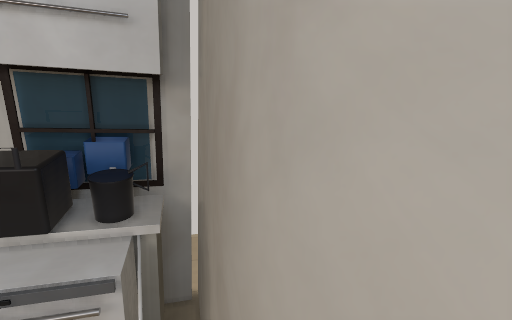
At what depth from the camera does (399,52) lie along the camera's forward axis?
0.466ft

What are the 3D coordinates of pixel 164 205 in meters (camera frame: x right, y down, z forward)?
(-0.602, 0.299, 1.737)

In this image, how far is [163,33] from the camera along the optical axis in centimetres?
145.3

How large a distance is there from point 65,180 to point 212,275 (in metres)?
0.921

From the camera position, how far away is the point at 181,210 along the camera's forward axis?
1.779 m

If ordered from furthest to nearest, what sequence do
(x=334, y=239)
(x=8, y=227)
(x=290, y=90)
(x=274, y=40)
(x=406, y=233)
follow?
1. (x=8, y=227)
2. (x=274, y=40)
3. (x=290, y=90)
4. (x=334, y=239)
5. (x=406, y=233)

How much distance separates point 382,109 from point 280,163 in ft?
0.555

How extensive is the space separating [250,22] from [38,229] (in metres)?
1.303

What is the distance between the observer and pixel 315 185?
0.233 meters

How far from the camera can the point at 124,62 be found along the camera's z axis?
1219 mm

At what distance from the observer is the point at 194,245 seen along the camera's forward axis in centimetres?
266.1

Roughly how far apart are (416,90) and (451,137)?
30 mm

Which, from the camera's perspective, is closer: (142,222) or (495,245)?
(495,245)

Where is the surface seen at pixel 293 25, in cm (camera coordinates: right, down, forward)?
(3.9, -13.8, 27.2)

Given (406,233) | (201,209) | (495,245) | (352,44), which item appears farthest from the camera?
(201,209)

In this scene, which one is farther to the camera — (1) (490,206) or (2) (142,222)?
(2) (142,222)

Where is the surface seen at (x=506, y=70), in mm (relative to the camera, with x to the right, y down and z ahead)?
(91, -32, 96)

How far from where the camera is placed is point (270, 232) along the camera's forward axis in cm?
35.4

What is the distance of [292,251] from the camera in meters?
0.284

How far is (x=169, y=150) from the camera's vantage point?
164.3cm

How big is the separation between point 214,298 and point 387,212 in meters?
1.009

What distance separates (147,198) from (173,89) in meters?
0.670

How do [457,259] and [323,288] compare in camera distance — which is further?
[323,288]
